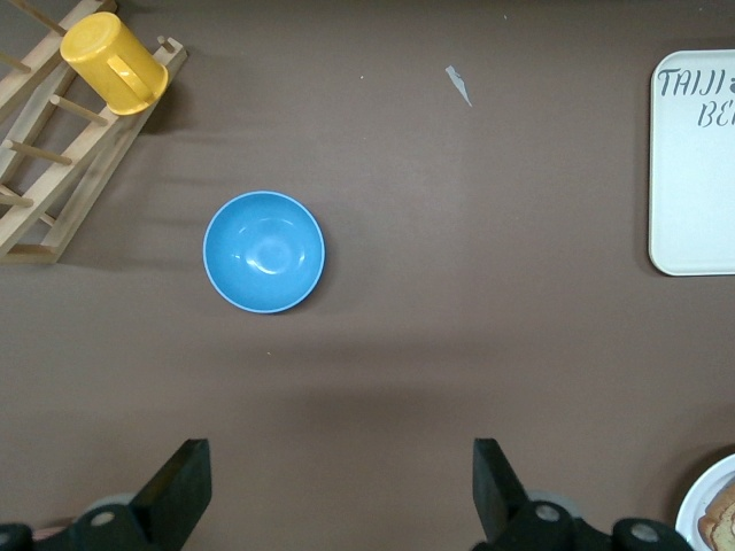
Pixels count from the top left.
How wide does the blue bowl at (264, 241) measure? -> 13.4 centimeters
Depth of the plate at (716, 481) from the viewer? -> 54.2 centimeters
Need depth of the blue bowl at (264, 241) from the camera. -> 53.1 centimeters
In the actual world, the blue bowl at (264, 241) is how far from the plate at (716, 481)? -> 62.3 centimeters
